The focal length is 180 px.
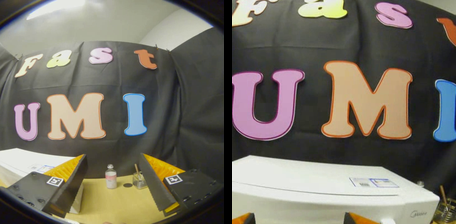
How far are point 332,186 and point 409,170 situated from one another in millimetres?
492

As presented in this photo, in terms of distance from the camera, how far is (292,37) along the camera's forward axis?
2.224 feet

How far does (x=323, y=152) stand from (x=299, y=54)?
0.434m

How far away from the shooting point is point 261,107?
0.618 metres

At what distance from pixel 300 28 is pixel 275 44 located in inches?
5.46

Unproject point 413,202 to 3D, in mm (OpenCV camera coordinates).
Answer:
(109, 137, 212)

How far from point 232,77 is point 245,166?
508 mm

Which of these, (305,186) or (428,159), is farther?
(428,159)

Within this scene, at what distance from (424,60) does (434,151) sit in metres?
0.426

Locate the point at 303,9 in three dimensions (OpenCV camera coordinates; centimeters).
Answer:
(-15.4, -58.0, 72.6)

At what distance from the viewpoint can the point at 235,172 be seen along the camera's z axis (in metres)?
0.249

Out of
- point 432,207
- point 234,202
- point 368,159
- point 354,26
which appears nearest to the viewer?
point 234,202

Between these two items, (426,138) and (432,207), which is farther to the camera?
(426,138)

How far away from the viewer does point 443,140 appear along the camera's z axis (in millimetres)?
670

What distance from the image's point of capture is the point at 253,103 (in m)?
0.618

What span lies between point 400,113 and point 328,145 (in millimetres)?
300

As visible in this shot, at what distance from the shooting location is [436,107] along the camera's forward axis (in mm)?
675

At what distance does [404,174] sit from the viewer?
636 millimetres

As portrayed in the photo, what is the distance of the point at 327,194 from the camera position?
0.703ft

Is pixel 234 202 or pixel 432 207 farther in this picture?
pixel 432 207

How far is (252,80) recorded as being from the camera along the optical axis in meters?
0.631

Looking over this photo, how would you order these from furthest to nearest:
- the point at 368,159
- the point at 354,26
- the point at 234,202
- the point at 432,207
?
1. the point at 354,26
2. the point at 368,159
3. the point at 432,207
4. the point at 234,202

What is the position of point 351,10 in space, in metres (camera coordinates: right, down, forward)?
(0.071, -0.560, 0.739)
